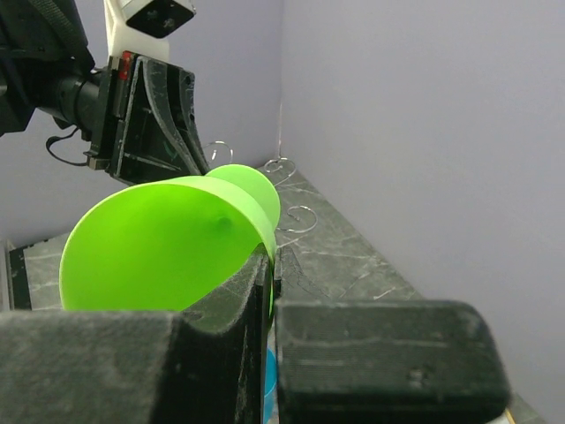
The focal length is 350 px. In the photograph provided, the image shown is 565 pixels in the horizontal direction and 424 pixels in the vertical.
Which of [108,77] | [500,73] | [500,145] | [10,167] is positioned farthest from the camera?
[10,167]

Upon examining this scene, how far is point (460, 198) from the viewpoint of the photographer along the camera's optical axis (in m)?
0.589

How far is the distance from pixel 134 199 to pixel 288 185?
83.1 centimetres

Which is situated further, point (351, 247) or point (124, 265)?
point (351, 247)

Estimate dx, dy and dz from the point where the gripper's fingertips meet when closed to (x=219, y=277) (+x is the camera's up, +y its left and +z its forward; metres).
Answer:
(-0.020, 0.035, 0.038)

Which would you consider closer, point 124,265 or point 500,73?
point 124,265

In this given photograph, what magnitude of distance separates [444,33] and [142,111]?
1.506 feet

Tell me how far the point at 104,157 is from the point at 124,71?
7.0 cm

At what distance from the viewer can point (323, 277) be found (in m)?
0.770

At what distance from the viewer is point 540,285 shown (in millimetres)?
518

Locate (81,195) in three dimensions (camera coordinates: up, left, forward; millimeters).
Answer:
(32, 487, 808)

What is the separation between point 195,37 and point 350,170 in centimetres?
44.6

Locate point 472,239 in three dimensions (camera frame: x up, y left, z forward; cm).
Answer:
(-5.2, -31.7, 59.5)

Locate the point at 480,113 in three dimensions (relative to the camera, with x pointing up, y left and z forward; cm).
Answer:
(14.1, -28.1, 50.5)

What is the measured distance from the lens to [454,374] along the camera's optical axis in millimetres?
31

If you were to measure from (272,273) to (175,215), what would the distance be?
7.5 cm

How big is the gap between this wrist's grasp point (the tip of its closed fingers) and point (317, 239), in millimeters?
704

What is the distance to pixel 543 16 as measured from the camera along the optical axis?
404 mm

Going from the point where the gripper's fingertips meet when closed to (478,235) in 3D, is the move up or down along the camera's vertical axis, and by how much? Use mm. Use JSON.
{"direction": "down", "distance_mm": 27}

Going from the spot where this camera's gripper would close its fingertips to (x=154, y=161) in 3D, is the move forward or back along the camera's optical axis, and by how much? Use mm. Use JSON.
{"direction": "forward", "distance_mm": 126}

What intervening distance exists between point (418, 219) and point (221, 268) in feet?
1.908

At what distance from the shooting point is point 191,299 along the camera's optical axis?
17.7cm

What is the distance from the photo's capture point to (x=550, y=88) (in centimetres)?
42.2

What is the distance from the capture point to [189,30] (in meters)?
0.711

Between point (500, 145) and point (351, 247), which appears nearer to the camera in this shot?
point (500, 145)

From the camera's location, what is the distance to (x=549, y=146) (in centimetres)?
44.3

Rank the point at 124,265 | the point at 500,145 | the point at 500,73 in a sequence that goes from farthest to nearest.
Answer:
the point at 500,145 → the point at 500,73 → the point at 124,265
